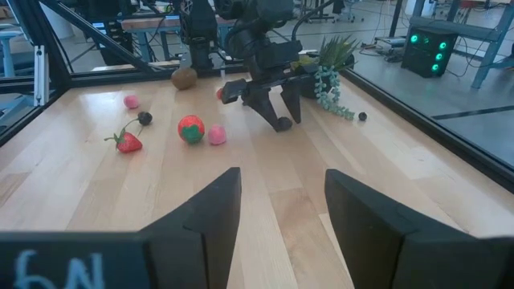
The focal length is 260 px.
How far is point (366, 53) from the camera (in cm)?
358.0
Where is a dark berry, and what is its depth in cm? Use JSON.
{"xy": [145, 117], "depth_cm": 47.1}
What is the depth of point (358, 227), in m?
0.079
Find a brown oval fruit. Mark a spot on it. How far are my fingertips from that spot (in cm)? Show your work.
Where the fingertips would meet: pixel (281, 187), depth ≈ 10.9 cm
Brown oval fruit: pixel (185, 76), depth ≈ 61.1 cm
Forward = object depth − fingertip depth = 61.1 − 10.9 = 50.2 cm
Right of the fingertips ≈ -17.6 cm
Down from the fingertips ≈ -17.5 cm
Total distance = √(forward² + right² + down²) = √(50.2² + (-17.6)² + (-17.5)²) = 56.0 cm
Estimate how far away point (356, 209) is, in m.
0.080
